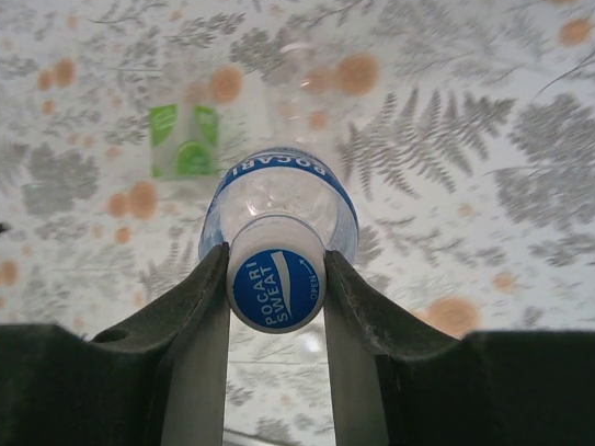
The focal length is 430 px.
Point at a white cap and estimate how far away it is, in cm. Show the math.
Pixel: (276, 276)
Opposite edges: (276, 215), (276, 332)
Apparent size = 332 - 215 = 117 px
Real size ≈ 3.7 cm
Depth = focal length * real size / apparent size = 430 * 3.7 / 117 = 13.6 cm
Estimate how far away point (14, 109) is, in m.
0.63
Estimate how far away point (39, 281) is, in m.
0.60
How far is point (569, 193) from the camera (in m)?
0.34
